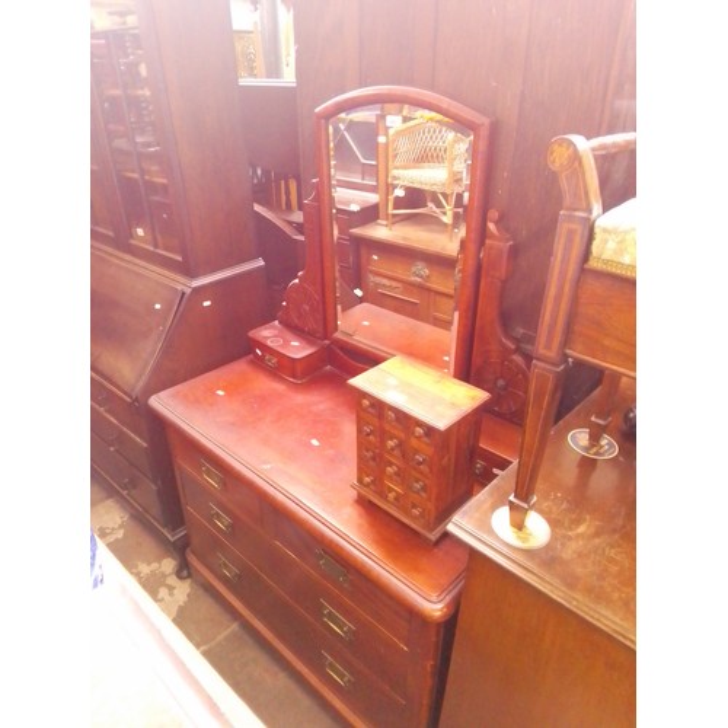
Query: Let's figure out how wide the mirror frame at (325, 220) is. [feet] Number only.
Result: 1.6
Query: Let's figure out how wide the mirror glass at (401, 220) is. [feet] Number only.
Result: 1.4
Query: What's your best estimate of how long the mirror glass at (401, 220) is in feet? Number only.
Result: 2.4
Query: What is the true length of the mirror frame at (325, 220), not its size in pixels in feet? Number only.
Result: 2.4
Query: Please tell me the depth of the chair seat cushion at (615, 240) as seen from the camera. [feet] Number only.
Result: 4.1
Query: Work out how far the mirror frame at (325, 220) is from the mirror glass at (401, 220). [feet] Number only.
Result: 0.8
